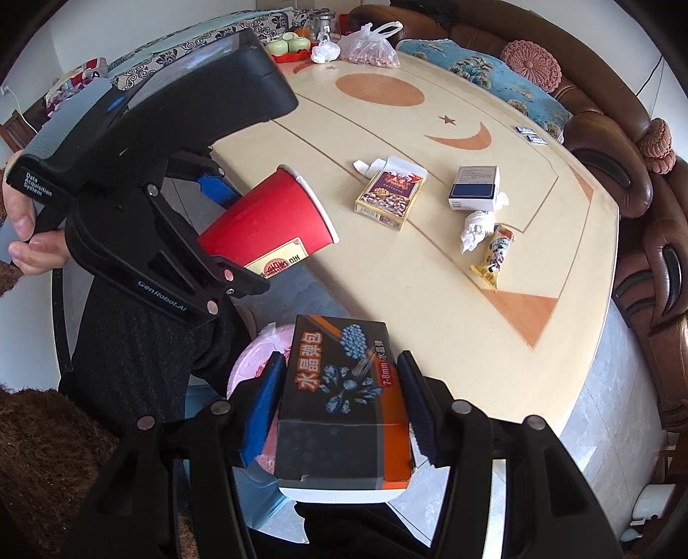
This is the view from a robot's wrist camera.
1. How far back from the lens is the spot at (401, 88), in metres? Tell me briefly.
In camera coordinates, the spot at (401, 88) has a depth of 0.476m.
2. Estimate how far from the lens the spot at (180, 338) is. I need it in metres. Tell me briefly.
Along the camera's viewing axis, the spot at (180, 338) is 0.313m out.
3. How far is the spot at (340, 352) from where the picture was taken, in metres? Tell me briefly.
From the lens, the spot at (340, 352) is about 0.120m away.
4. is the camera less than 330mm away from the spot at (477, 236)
Yep
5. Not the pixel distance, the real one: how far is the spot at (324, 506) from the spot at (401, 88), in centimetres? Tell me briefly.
Straight-line distance, the spot at (324, 506) to the spot at (401, 88): 87.6cm.
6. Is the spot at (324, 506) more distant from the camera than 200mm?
Yep
